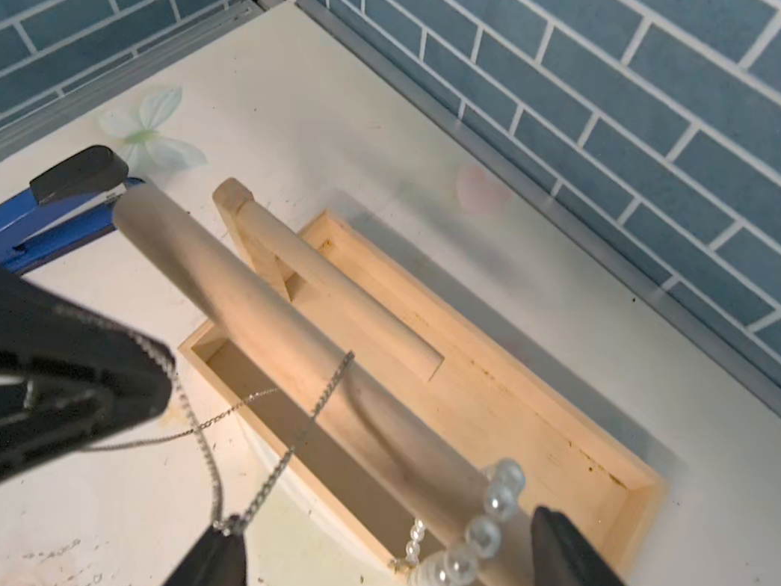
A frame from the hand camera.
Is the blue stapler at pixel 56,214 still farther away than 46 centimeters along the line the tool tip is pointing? No.
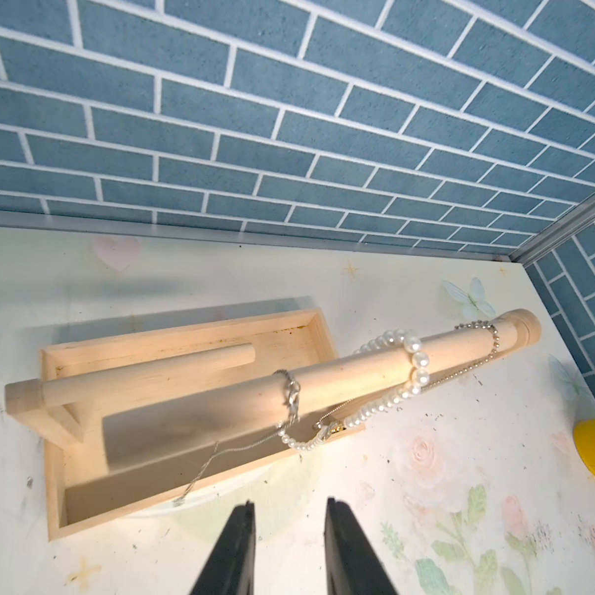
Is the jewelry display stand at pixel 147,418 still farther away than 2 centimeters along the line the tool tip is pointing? Yes.
